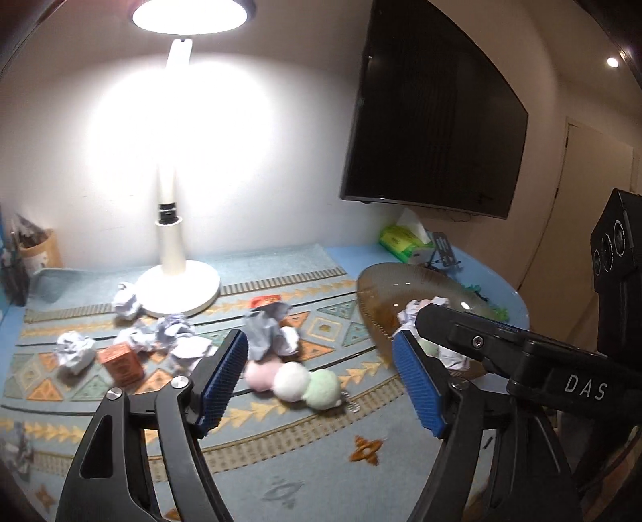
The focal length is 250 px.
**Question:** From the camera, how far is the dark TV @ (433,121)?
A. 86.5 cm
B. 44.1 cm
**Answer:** B

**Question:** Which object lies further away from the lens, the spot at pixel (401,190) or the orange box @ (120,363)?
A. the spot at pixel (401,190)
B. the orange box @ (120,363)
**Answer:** A

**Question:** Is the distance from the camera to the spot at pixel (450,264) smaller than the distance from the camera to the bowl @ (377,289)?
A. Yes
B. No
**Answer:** B

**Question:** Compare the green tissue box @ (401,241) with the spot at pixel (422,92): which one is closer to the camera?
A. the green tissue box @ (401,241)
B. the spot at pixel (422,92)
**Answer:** B

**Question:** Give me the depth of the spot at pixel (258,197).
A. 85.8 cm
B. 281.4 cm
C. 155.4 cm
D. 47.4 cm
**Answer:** D

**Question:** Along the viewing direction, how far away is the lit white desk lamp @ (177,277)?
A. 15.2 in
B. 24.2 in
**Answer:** A

